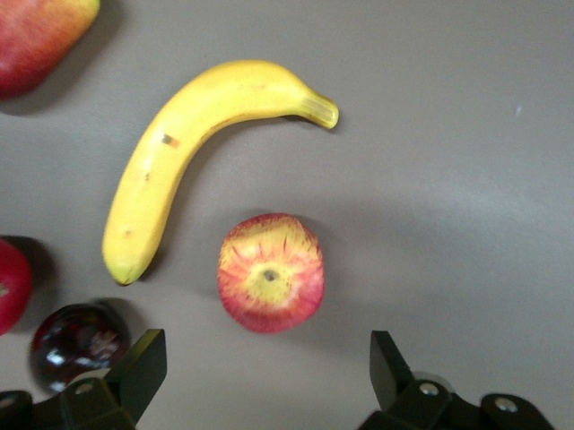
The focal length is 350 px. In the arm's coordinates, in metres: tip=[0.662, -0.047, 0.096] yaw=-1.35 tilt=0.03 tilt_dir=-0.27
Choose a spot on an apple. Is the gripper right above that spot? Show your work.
Apple: pixel (271, 273)
Going straight down, the gripper lands at: (271, 322)
Gap right in the image ≈ 0.000 m
Gap up in the image ≈ 0.029 m
Image right, in the arm's axes = (cos(yaw), sin(yaw)) = (cos(-1.35), sin(-1.35)) = (0.219, -0.976)
Image up, in the arm's axes = (-sin(yaw), cos(yaw)) = (0.976, 0.219)
Move = gap right * image right + gap up * image up = 0.000 * (0.219, -0.976) + 0.029 * (0.976, 0.219) = (0.028, 0.006) m
Target = tip + move = (0.662, -0.047) + (0.028, 0.006) = (0.690, -0.041) m
Length of the move = sqrt(0.028^2 + 0.006^2) = 0.029 m
Lined up (within 0.02 m)? 0.029 >= 0.02, so no
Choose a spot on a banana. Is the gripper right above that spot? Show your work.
Banana: pixel (185, 152)
Going straight down, the gripper lands at: (271, 322)
Gap right in the image ≈ -0.053 m
Gap up in the image ≈ 0.102 m
Image right, in the arm's axes = (cos(yaw), sin(yaw)) = (cos(-1.35), sin(-1.35)) = (0.219, -0.976)
Image up, in the arm's axes = (-sin(yaw), cos(yaw)) = (0.976, 0.219)
Move = gap right * image right + gap up * image up = -0.053 * (0.219, -0.976) + 0.102 * (0.976, 0.219) = (0.088, 0.074) m
Target = tip + move = (0.662, -0.047) + (0.088, 0.074) = (0.750, 0.027) m
Length of the move = sqrt(0.088^2 + 0.074^2) = 0.115 m
Lined up (within 0.02 m)? 0.115 >= 0.02, so no
